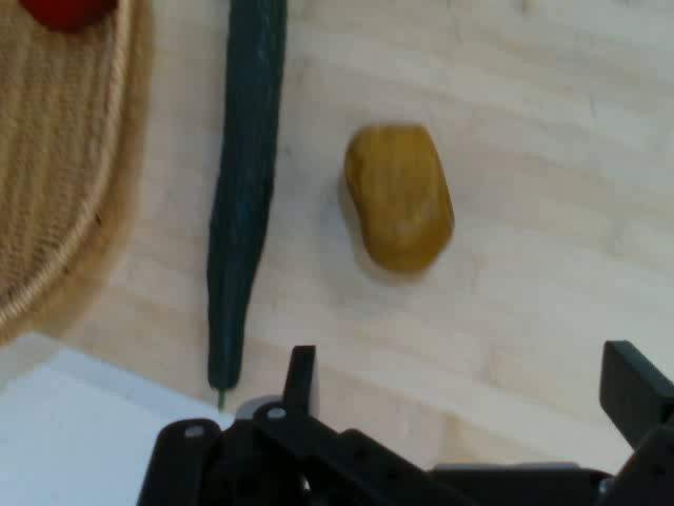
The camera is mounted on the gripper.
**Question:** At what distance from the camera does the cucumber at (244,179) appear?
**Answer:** 38.3 cm

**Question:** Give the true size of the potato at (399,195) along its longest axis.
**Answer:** 9.0 cm

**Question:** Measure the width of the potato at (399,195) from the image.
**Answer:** 5.3 cm

